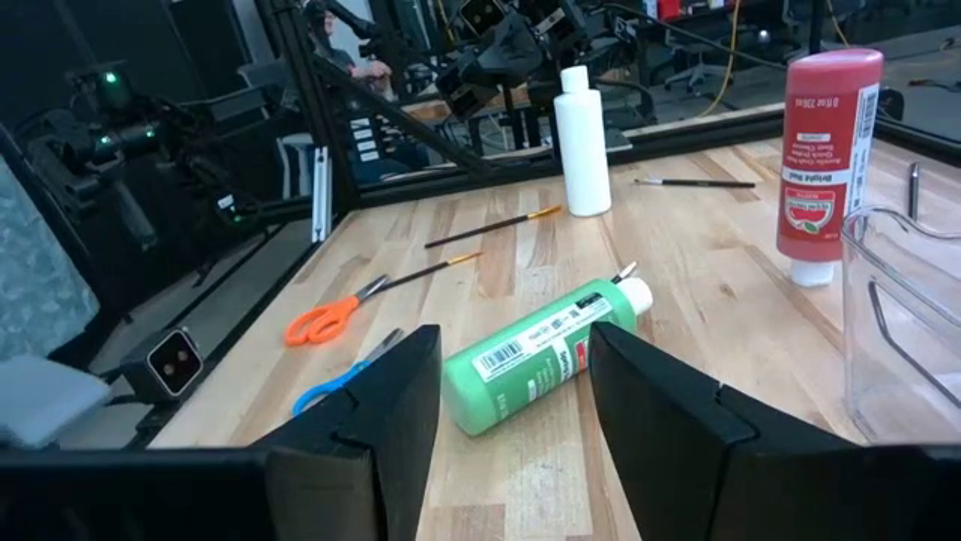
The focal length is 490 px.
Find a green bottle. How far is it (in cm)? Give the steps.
Position in the image: (521, 361)
Edges: (528, 315), (566, 378)
Size in pixels = √((566 - 528)² + (378 - 315)²) = 74 px
Physical size ≈ 4.6 cm
Distance = focal length · physical size / size in pixels = 490 · 4.6 / 74 = 30.5 cm
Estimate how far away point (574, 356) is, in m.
0.313
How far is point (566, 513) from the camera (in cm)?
24.7
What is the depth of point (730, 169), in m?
0.607
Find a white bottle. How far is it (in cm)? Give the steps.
Position in the image: (578, 111)
Edges: (573, 66), (588, 216)
Size in pixels = √((588 - 573)² + (216 - 66)²) = 151 px
Physical size ≈ 16.3 cm
Distance = focal length · physical size / size in pixels = 490 · 16.3 / 151 = 52.9 cm
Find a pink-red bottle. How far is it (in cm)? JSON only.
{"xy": [832, 77], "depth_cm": 29.1}
